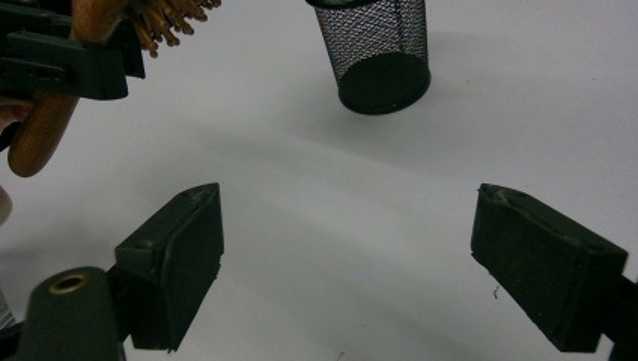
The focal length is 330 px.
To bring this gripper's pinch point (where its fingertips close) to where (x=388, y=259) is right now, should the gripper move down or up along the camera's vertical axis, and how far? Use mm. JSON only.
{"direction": "down", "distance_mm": 41}

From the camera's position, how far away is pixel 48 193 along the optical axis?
35.0 centimetres

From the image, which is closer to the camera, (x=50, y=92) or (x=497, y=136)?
(x=50, y=92)

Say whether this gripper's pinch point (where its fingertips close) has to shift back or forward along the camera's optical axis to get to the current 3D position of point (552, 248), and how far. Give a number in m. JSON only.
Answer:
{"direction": "back", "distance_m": 0.044}

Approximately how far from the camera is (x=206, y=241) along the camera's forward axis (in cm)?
7.5

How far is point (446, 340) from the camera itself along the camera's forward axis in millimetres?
162

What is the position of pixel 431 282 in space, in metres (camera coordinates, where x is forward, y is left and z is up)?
(0.182, -0.063, -0.057)

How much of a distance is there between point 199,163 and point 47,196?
7.27 inches

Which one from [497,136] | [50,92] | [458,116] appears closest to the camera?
[50,92]

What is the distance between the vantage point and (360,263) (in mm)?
201

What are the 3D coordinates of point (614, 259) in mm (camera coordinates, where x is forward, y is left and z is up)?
(62, -56, -15)

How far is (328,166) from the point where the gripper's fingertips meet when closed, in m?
0.146

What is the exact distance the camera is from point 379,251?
0.201 m

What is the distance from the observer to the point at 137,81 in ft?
1.513

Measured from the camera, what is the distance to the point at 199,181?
29.1cm

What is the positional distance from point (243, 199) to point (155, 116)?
0.202 m

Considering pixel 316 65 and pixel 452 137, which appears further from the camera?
pixel 316 65

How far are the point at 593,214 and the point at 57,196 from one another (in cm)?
45.5

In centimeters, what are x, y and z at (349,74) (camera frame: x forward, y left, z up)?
(25.8, -2.5, 8.3)

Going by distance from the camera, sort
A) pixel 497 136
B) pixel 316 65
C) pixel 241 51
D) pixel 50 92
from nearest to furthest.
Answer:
pixel 50 92
pixel 497 136
pixel 316 65
pixel 241 51

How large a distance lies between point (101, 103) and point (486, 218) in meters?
0.515

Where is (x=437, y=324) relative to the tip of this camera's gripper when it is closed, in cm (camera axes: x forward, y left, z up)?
(5.6, -5.2, -6.8)

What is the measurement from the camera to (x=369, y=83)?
25.6 cm

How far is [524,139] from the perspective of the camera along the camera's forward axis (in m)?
0.221

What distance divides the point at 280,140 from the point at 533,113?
198 millimetres

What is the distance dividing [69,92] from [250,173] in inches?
5.88
